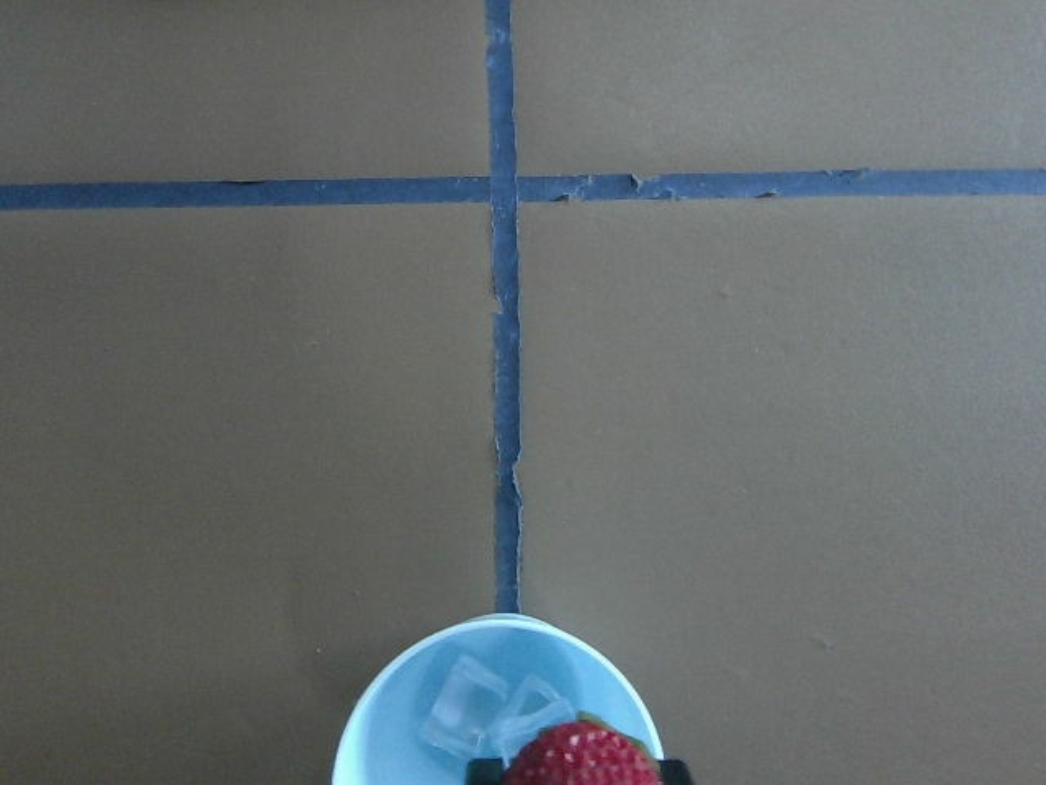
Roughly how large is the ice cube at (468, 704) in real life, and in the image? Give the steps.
Actual size ≈ 2.8 cm
Opposite edges: (446, 750), (487, 668)
Apparent size = √((487 - 446)² + (750 - 668)²) = 92 px
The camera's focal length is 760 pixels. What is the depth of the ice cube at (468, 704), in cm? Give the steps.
Distance = focal length · actual size / apparent size = 760 · 2.8 / 92 = 23.1 cm
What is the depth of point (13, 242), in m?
0.28
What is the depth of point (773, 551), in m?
0.27
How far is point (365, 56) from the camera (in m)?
0.29
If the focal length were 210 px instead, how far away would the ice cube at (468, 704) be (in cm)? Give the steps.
Distance = focal length · actual size / apparent size = 210 · 2.8 / 92 = 6.4 cm
